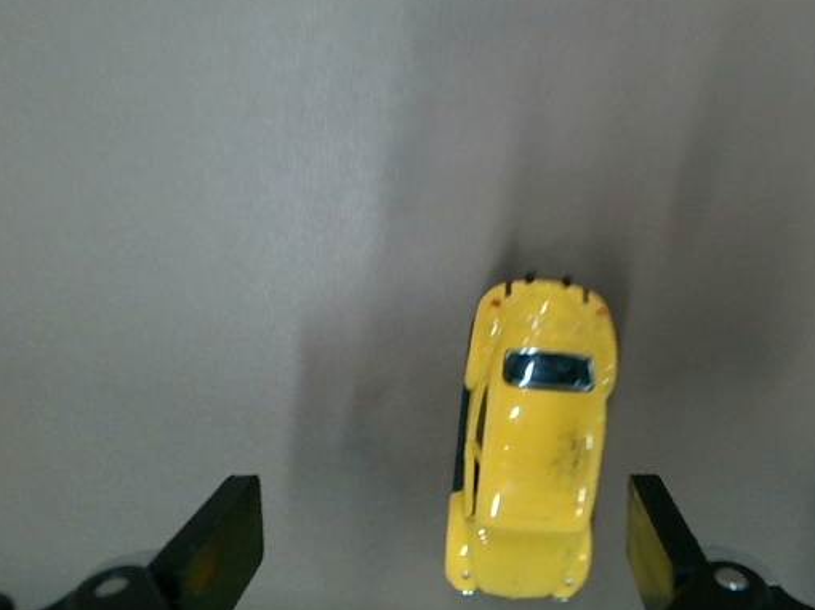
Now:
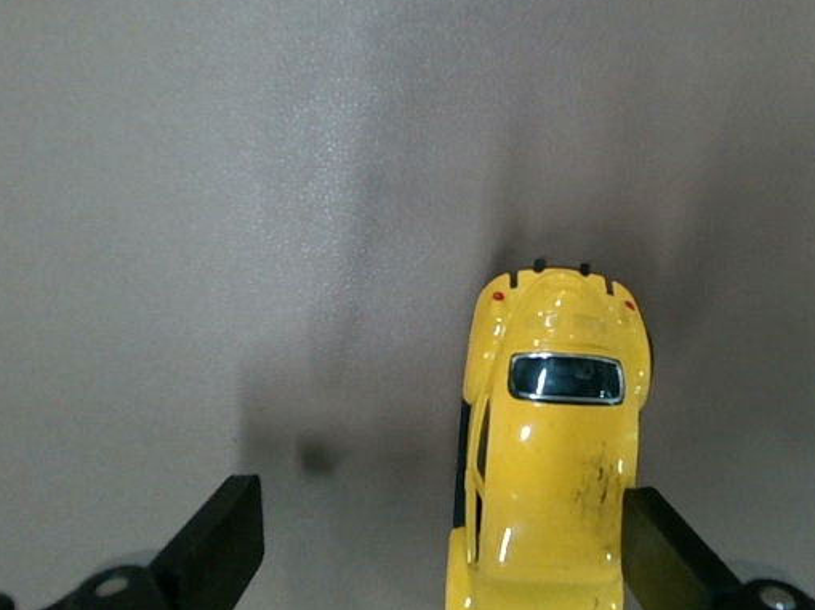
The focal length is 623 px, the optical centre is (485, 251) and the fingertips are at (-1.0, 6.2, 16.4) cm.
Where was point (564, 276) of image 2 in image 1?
[549, 287]
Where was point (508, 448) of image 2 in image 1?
[501, 424]
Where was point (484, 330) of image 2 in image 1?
[483, 330]
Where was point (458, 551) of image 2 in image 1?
[457, 509]
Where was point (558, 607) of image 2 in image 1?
[538, 553]
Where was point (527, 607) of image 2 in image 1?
[513, 553]
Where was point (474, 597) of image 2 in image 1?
[470, 545]
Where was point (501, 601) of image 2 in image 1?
[492, 547]
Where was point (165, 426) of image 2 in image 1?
[214, 402]
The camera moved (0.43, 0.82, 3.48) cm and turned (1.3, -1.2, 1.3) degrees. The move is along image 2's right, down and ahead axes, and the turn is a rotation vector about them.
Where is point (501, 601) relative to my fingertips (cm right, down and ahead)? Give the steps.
Same point in image 1: (492, 547)
Lens distortion: small
Corrected for the turn = (492, 547) rotated by (-1.3, 1.2, -1.3) degrees = (512, 564)
Disparity in y = 564 - 601 = -37 px
Pixels from centre = 564 - 251 = 313 px
Depth = (focal length * move down - pixels from centre * move ahead) / disparity = (623 * 0.82 - 313 * 3.48) / (-37) = (510.86 - 1089.24) / (-37) = -578.38 / (-37) = 15.6 cm
Right of the camera = (x - centre x) * depth / focal length = (501 - 485) * 15.6 / 623 = 0.4 cm
Down from the camera = (y - centre y) * depth / focal length = (601 - 251) * 15.6 / 623 = 8.8 cm
Offset = (right, down, depth) - fingertips = (0.4, 8.8, 15.6) - (-1.0, 6.2, 16.4) = (1.4, 2.6, -0.8) cm
If I closed now, would that point be between the fingertips? no
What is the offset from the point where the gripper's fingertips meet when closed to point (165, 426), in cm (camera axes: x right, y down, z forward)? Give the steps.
Same point in image 1: (214, 402)
Lens distortion: small
Corrected for the turn = (214, 402) rotated by (-1.3, 1.2, -1.3) degrees = (231, 422)
Disparity in x = 231 - 165 = 66 px
Pixels from centre = 231 - 485 = -254 px
Depth = (focal length * move right - pixels from centre * move ahead) / disparity = (623 * 0.43 - (-254) * 3.48) / 66 = (267.89 - (-883.92)) / 66 = 1151.81 / 66 = 17.5 cm
Right of the camera = (x - centre x) * depth / focal length = (165 - 485) * 17.5 / 623 = -9.0 cm
Down from the camera = (y - centre y) * depth / focal length = (426 - 251) * 17.5 / 623 = 4.9 cm
Offset = (right, down, depth) - fingertips = (-9.0, 4.9, 17.5) - (-1.0, 6.2, 16.4) = (-8.0, -1.3, 1.1) cm
If I closed now, would that point be between the fingertips? no
